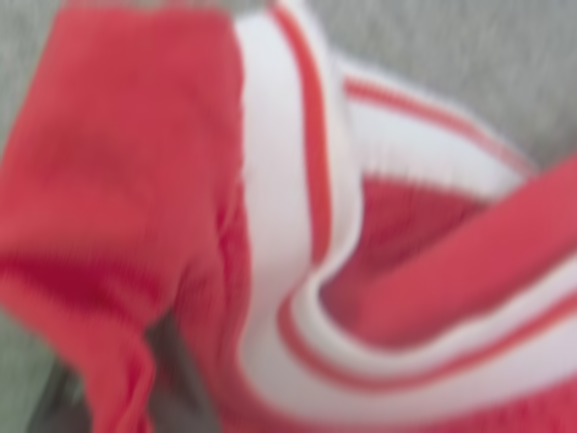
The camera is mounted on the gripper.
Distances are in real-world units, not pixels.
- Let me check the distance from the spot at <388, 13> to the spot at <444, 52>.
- approximately 0.5 inches
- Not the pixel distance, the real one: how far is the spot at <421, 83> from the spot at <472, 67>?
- approximately 0.4 inches
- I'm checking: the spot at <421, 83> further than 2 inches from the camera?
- yes
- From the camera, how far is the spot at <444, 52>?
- approximately 4.8 inches
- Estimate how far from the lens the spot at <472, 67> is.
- approximately 4.9 inches
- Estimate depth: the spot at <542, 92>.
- approximately 5.0 inches
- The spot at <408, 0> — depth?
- approximately 4.8 inches
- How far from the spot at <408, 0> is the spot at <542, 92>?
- approximately 1.2 inches
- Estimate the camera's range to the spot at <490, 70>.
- approximately 4.9 inches
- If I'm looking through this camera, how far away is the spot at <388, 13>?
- approximately 4.8 inches
